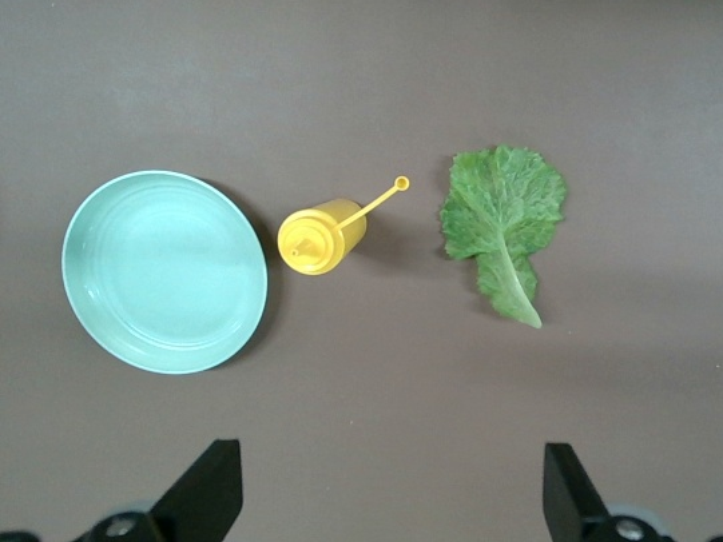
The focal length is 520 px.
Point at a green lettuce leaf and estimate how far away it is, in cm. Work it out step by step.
Pixel: (501, 218)
Endpoints: (485, 296), (514, 148)
Size in the image = √((514 − 485)² + (296 − 148)²) = 151 px
Physical size ≈ 14.1 cm
Depth = focal length × physical size ÷ size in the image = 520 × 14.1 ÷ 151 = 48.6 cm
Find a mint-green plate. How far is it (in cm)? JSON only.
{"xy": [165, 271], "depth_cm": 50.7}
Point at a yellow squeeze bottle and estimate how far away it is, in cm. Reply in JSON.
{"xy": [317, 238], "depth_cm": 35.3}
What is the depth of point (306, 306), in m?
0.517
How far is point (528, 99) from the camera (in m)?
0.477
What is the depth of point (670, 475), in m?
0.535
